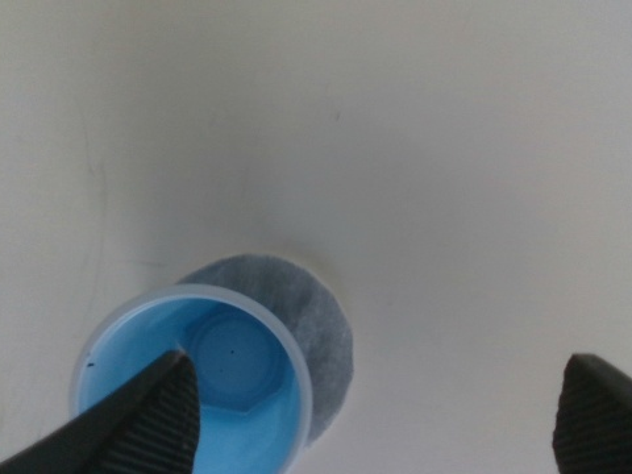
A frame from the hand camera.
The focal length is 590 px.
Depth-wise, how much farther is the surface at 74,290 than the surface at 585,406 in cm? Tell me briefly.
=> Depth-wise, the surface at 74,290 exceeds the surface at 585,406 by 17.0cm.
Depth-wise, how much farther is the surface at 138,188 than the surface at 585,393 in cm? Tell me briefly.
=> Depth-wise, the surface at 138,188 exceeds the surface at 585,393 by 16.7cm.
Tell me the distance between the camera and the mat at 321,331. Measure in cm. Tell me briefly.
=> The camera is separated from the mat at 321,331 by 25.8cm.
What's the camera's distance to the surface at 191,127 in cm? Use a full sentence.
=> The surface at 191,127 has a depth from the camera of 26.8cm.
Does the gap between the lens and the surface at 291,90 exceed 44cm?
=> no
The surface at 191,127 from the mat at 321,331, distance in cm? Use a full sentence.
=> The direct distance between the surface at 191,127 and the mat at 321,331 works out to 10.7cm.
